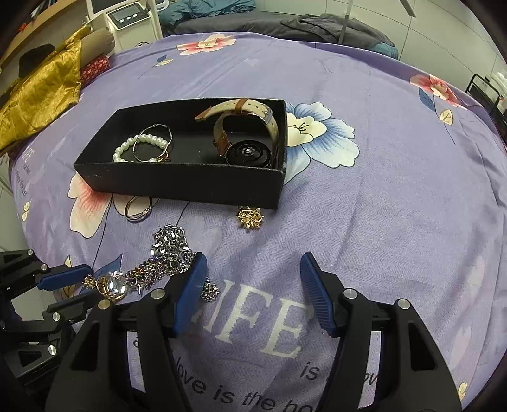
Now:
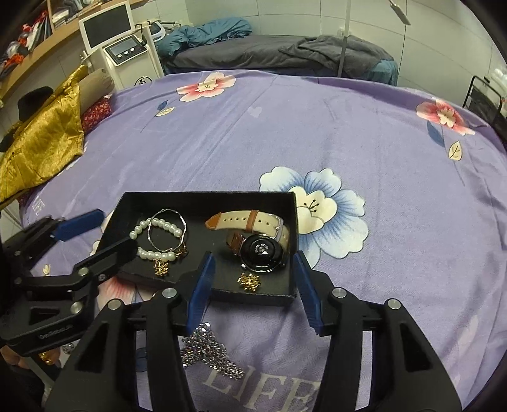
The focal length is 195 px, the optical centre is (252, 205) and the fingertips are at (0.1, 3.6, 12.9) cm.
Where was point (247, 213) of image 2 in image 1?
[236, 100]
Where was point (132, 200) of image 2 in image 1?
[123, 117]
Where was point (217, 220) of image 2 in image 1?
[207, 112]
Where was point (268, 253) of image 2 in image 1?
[255, 154]
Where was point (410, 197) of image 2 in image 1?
[400, 135]
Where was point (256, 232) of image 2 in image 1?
[243, 112]
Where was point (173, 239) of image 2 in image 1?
[158, 151]
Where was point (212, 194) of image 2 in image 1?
[203, 102]
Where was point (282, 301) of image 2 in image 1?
[269, 190]
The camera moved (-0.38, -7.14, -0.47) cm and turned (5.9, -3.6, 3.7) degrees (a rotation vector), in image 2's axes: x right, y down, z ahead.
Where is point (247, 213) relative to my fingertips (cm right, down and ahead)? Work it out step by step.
Same point in image 1: (236, 100)
Lens distortion: too large to triangulate
Estimated depth ≈ 14.6 cm
Right of the camera = (x − centre x) × depth ÷ focal length = (247 − 252) × 14.6 ÷ 195 = -0.4 cm
Down from the camera = (y − centre y) × depth ÷ focal length = (213 − 205) × 14.6 ÷ 195 = 0.6 cm
Offset = (right, down, depth) − fingertips = (-0.4, 0.6, 14.6) − (0.1, 3.6, 12.9) = (-0.5, -3.0, 1.7) cm
Between the fingers? no
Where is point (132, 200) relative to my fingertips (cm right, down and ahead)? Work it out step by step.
Same point in image 1: (123, 117)
Lens distortion: too large to triangulate
Estimated depth ≈ 20.8 cm
Right of the camera ≈ -14.8 cm
Down from the camera ≈ -0.6 cm
Offset = (right, down, depth) − fingertips = (-14.8, -0.6, 20.8) − (0.1, 3.6, 12.9) = (-14.9, -4.2, 7.9) cm
Between the fingers? no
